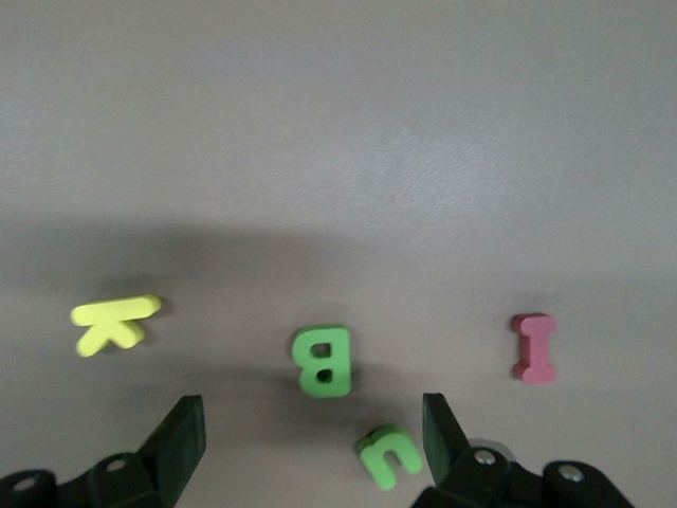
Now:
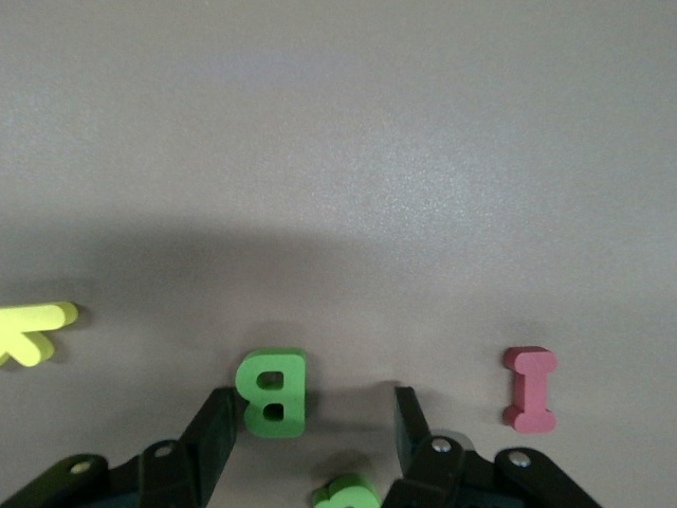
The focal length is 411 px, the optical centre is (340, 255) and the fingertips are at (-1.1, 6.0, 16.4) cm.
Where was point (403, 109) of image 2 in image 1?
[418, 117]
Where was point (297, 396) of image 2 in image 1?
[343, 362]
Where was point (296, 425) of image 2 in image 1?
[343, 386]
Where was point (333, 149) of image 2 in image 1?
[362, 157]
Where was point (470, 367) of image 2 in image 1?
[483, 333]
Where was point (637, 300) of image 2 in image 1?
[622, 269]
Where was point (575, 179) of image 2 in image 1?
[566, 170]
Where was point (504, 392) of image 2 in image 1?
[512, 352]
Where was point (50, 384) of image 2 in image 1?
[143, 362]
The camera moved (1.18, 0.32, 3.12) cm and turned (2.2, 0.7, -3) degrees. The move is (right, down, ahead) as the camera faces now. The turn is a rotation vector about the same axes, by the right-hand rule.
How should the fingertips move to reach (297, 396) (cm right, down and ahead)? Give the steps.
Match in image 1: (343, 362)
Lens distortion: small
Corrected for the turn = (343, 362) rotated by (-2.2, -0.7, 3) degrees = (332, 379)
Disparity in x = 332 − 297 = 35 px
Pixels from centre = 332 − 340 = -8 px
Depth = (focal length × move right − pixels from centre × move ahead) ÷ disparity = (411 × 1.18 − (-8) × 3.12) ÷ 35 = (484.98 − (-24.96)) ÷ 35 = 509.94 ÷ 35 = 14.6 cm
Right of the camera = (x − centre x) × depth ÷ focal length = (297 − 340) × 14.6 ÷ 411 = -1.5 cm
Down from the camera = (y − centre y) × depth ÷ focal length = (396 − 255) × 14.6 ÷ 411 = 5.0 cm
From the fingertips = (right, down, depth) − fingertips = (-1.5, 5.0, 14.6) − (-1.1, 6.0, 16.4) = (-0.4, -1.0, -1.8) cm
If I closed now, would that point be between the fingertips? maybe
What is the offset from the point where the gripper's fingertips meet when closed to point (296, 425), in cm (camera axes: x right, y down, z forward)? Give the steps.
Match in image 1: (343, 386)
Lens distortion: small
Corrected for the turn = (343, 386) rotated by (-2.2, -0.7, 3) degrees = (331, 403)
Disparity in x = 331 − 296 = 35 px
Pixels from centre = 331 − 340 = -9 px
Depth = (focal length × move right − pixels from centre × move ahead) ÷ disparity = (411 × 1.18 − (-9) × 3.12) ÷ 35 = (484.98 − (-28.08)) ÷ 35 = 513.06 ÷ 35 = 14.7 cm
Right of the camera = (x − centre x) × depth ÷ focal length = (296 − 340) × 14.7 ÷ 411 = -1.6 cm
Down from the camera = (y − centre y) × depth ÷ focal length = (425 − 255) × 14.7 ÷ 411 = 6.1 cm
From the fingertips = (right, down, depth) − fingertips = (-1.6, 6.1, 14.7) − (-1.1, 6.0, 16.4) = (-0.5, 0.1, -1.7) cm
If I closed now, would that point be between the fingertips? yes
